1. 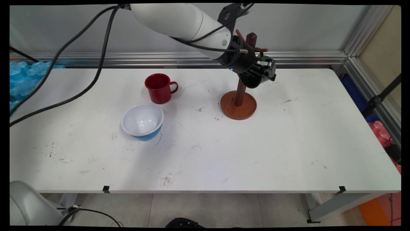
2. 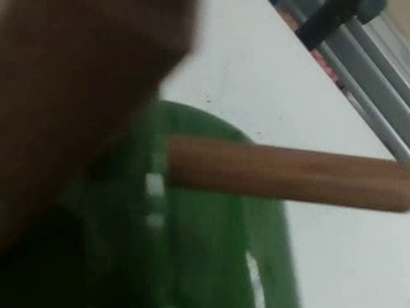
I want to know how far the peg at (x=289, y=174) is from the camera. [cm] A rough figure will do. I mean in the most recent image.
13

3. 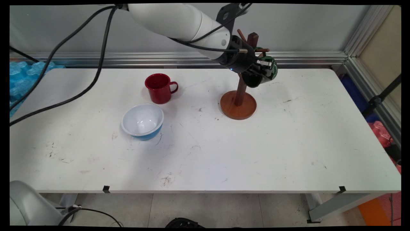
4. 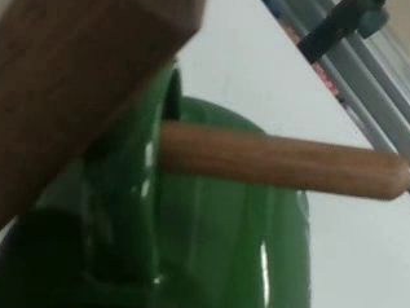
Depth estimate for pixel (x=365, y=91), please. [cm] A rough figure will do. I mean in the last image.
85

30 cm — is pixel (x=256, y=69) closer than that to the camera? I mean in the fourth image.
No

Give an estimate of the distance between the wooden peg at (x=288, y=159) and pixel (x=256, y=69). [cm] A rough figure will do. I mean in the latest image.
51

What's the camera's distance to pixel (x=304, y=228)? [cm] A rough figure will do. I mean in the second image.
57

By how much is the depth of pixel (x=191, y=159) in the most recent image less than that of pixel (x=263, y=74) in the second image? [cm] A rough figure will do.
50

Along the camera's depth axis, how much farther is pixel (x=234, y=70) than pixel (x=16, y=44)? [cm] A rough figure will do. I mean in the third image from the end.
51

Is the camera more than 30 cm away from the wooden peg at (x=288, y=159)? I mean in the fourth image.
No

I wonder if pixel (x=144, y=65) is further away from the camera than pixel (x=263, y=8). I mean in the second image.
No

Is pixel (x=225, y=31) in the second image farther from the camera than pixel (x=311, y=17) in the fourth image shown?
No

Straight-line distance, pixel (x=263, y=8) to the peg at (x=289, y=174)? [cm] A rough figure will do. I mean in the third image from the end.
55

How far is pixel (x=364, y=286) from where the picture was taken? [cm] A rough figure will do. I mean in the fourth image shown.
59

